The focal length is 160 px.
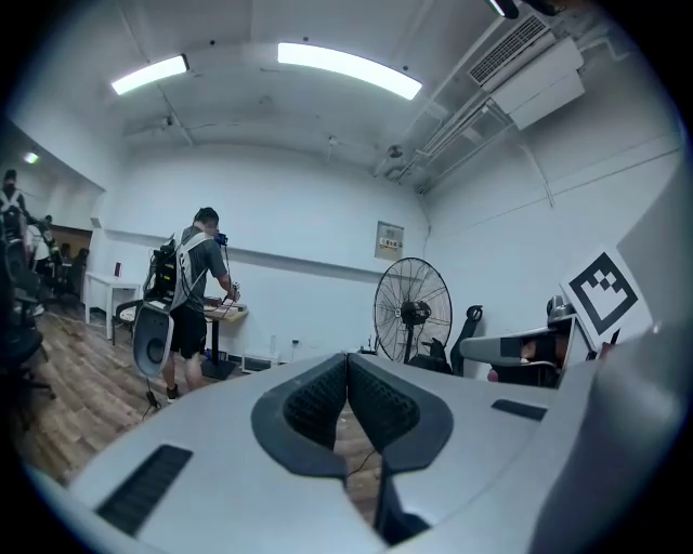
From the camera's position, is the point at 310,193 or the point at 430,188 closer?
the point at 310,193

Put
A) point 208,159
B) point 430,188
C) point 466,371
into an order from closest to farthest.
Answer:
point 466,371 → point 208,159 → point 430,188

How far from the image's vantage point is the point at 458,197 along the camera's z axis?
218.2cm

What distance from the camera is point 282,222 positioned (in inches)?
87.02

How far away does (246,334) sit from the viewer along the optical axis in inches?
80.34

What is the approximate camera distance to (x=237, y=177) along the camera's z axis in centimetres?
204.7

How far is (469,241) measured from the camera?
6.463ft

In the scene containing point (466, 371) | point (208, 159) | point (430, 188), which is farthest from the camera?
point (430, 188)

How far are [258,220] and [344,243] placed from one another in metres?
1.30

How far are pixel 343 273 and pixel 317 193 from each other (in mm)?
1303

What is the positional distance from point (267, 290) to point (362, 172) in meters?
2.48

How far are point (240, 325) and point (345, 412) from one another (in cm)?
174.2

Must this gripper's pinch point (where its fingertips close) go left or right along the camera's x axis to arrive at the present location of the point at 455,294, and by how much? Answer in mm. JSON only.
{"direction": "right", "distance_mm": 1543}

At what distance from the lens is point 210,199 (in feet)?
6.31

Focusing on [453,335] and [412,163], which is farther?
[412,163]

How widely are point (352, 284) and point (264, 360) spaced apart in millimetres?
1608

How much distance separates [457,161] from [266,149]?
10.089 feet

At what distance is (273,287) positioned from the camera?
7.192ft

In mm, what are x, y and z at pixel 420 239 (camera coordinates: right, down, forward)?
(1371, -635, 2833)

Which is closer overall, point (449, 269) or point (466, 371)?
point (466, 371)

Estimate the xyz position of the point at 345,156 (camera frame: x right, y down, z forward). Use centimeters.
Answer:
(0.7, -195.7, 239.6)

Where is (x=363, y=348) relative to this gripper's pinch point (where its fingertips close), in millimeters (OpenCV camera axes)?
(254, 1051, 2197)

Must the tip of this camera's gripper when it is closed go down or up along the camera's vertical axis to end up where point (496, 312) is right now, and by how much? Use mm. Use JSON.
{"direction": "down", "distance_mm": 374}

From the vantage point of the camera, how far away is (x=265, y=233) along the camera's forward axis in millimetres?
2142

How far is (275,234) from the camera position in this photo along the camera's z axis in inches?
85.70

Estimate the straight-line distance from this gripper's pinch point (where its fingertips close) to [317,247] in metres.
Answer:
2.30

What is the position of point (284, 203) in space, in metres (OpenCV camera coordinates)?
(-0.895, -1.032, 2.230)
